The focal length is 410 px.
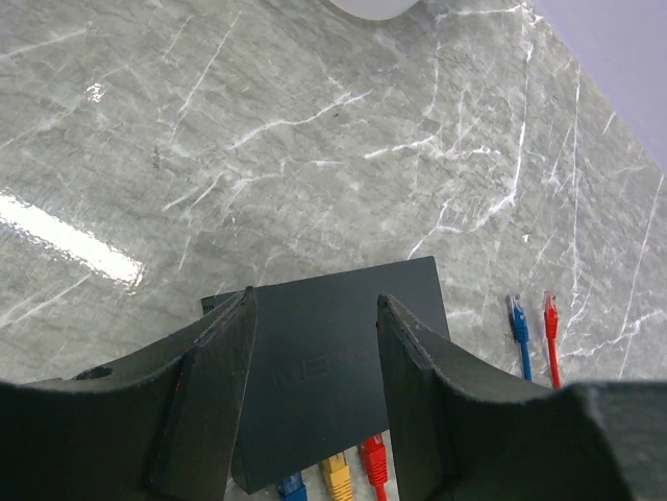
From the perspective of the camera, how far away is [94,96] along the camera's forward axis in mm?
212

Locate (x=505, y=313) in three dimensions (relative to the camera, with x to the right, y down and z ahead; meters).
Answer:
(0.155, 0.054, 0.363)

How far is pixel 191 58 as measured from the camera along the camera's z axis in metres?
0.243

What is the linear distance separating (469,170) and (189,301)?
0.880 ft

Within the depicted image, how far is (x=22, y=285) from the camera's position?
0.602ft

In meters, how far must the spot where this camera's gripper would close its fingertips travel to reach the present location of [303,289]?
0.082

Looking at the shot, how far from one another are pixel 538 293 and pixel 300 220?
26.2 centimetres

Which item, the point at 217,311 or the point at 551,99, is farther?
the point at 551,99

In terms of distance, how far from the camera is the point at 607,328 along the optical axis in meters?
0.454

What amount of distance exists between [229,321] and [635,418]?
97 mm

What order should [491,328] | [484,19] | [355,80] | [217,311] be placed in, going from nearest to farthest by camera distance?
[217,311] → [355,80] → [491,328] → [484,19]

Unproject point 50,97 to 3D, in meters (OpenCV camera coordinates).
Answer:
(-0.140, -0.077, 0.201)

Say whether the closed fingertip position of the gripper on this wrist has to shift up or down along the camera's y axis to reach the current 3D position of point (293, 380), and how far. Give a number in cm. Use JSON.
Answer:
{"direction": "down", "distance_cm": 5.1}

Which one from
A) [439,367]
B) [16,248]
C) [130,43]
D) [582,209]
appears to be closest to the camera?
[439,367]

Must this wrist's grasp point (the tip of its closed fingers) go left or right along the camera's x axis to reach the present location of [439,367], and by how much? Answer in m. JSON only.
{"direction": "right", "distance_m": 0.028}

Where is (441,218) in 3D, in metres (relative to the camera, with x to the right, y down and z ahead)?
(0.090, -0.028, 0.337)

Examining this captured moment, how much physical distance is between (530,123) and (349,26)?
0.235 metres

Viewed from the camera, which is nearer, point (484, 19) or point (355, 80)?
point (355, 80)

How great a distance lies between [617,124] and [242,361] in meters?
0.632

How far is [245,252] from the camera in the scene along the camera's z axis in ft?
0.796

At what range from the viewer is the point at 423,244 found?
1.054ft

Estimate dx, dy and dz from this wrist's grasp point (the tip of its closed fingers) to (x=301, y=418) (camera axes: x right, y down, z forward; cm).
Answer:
(-1.0, 7.0, 6.9)

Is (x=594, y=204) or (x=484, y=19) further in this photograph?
(x=594, y=204)

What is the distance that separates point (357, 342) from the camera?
0.244 meters

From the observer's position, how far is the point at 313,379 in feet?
0.738

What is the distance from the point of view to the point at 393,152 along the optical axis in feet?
1.048

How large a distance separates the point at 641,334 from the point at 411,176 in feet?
1.294
